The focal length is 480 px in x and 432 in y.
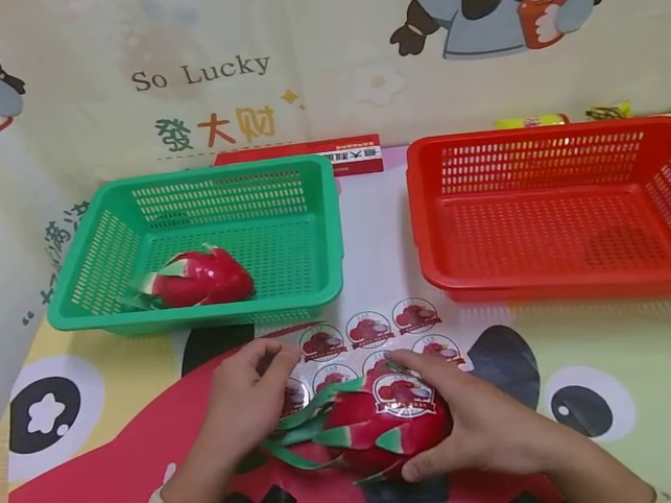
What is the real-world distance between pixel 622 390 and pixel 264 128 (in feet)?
2.050

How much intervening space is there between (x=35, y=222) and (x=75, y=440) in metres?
0.470

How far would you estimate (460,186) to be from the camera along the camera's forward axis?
27.90 inches

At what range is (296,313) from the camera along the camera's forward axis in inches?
23.85

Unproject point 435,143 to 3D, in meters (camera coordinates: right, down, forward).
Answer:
(0.131, -0.160, 0.640)

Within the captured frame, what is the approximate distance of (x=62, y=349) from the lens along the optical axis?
634 millimetres

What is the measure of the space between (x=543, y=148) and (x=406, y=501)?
0.507 metres

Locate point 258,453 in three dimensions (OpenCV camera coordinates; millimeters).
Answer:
(-80, 231, 507)

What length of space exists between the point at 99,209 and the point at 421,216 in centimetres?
43.0

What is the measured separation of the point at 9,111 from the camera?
0.721 m

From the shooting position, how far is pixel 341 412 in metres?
0.470

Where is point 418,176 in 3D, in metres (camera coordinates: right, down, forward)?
(0.103, -0.106, 0.610)

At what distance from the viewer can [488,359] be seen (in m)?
0.558

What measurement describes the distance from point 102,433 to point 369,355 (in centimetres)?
32.4

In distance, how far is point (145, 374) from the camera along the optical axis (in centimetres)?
59.5

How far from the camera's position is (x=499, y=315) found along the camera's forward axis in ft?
1.946

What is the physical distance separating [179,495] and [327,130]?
0.614 m

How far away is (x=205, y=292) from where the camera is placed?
559 millimetres
